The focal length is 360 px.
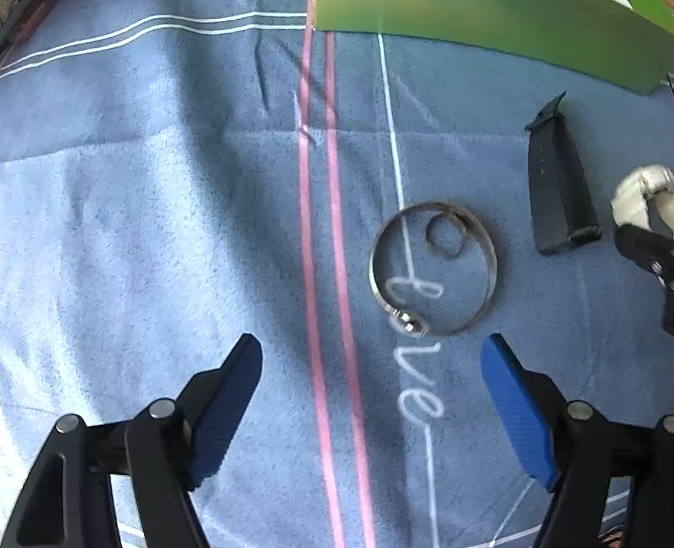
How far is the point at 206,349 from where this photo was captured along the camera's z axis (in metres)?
0.149

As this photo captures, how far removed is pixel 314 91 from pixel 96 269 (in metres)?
0.150

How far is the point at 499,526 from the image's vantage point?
0.438 ft

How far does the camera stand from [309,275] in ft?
0.515

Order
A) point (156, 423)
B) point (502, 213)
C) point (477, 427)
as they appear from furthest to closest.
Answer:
point (502, 213) > point (477, 427) > point (156, 423)

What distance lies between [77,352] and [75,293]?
1.20 inches

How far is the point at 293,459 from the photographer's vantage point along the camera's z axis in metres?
0.141

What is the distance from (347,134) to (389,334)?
0.100m

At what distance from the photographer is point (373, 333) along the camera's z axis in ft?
0.502

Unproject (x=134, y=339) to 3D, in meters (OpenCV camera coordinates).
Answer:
(-0.097, 0.033, 0.149)

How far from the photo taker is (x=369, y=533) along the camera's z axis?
0.134m

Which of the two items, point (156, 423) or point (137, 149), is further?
point (137, 149)

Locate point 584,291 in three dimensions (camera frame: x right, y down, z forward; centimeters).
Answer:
(13.1, 1.2, 15.8)

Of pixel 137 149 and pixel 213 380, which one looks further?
pixel 137 149

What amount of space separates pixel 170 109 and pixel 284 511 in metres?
0.212

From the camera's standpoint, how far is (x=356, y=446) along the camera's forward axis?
14.3cm

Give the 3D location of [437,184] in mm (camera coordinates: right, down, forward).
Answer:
(49, -44, 167)

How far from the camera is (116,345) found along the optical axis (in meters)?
0.149

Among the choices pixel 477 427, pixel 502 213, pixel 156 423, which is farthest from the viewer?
pixel 502 213

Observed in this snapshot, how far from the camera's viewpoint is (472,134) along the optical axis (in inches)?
6.83

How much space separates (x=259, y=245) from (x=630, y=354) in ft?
0.688

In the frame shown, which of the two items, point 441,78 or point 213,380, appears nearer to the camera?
point 213,380

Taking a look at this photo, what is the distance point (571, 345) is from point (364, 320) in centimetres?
10.8
